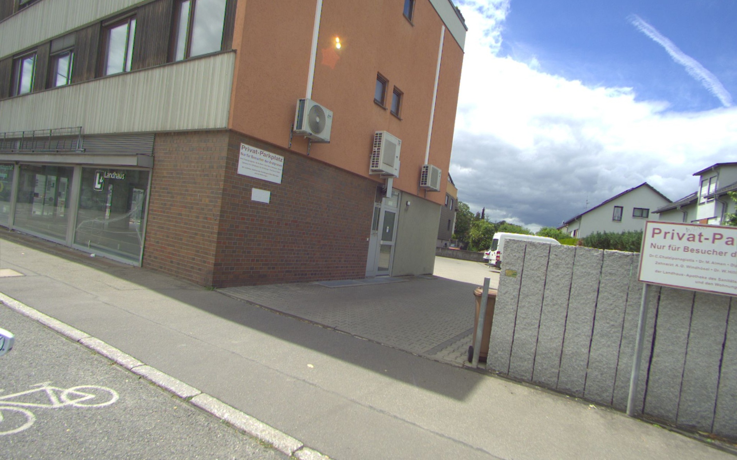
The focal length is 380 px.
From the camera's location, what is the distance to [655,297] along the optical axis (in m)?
3.83

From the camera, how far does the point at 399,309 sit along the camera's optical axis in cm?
786

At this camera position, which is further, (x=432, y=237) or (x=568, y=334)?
(x=432, y=237)

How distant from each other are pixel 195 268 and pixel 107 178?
4.43 metres

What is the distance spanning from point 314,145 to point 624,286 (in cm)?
702

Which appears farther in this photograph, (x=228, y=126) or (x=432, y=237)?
(x=432, y=237)

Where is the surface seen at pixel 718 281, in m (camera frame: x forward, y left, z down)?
(3.46, -3.18, 0.36)

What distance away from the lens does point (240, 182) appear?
7592 millimetres

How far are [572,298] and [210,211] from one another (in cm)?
636

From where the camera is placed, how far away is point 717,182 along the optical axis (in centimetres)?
2484

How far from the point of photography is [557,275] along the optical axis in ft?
14.2

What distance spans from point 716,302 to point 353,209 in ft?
27.5

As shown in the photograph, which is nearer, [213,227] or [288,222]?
[213,227]

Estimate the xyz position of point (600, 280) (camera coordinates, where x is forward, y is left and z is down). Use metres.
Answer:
(4.11, -2.50, 0.41)

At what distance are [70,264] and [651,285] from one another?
10337mm

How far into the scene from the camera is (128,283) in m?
7.12

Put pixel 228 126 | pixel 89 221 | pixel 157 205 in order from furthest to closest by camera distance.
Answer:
1. pixel 89 221
2. pixel 157 205
3. pixel 228 126

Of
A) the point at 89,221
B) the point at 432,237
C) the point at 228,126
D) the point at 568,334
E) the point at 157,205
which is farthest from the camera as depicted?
the point at 432,237

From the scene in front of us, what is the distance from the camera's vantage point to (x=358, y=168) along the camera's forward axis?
1076 centimetres

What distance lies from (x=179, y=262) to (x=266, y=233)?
1.85 metres

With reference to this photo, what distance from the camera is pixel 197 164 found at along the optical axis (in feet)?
25.5

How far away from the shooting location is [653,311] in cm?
384

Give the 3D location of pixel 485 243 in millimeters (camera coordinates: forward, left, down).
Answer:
(61335, -18684, 526)
